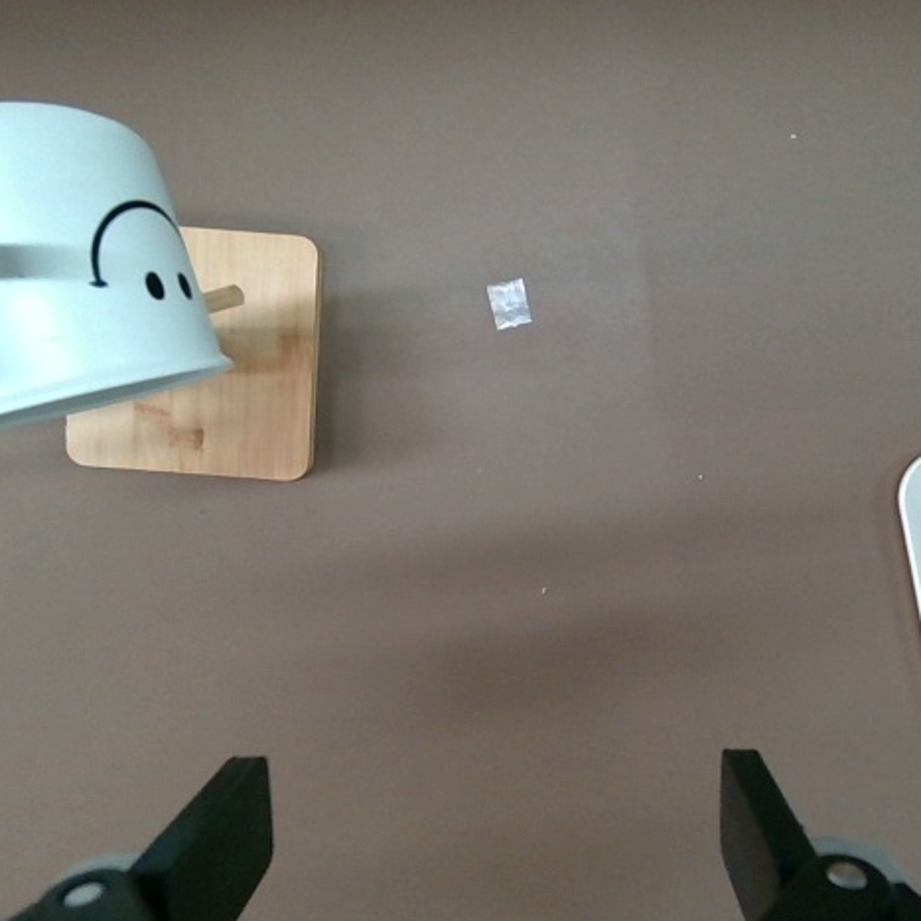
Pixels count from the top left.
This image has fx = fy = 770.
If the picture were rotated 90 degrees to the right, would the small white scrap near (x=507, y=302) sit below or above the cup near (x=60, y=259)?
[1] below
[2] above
[1] below

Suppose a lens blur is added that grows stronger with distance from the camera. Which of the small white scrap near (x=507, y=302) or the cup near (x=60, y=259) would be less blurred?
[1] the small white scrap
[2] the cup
[2] the cup

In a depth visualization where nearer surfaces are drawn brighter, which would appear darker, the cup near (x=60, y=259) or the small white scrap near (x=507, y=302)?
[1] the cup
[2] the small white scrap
[2] the small white scrap

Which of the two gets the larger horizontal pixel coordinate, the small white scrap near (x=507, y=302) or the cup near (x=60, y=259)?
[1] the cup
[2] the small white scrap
[2] the small white scrap

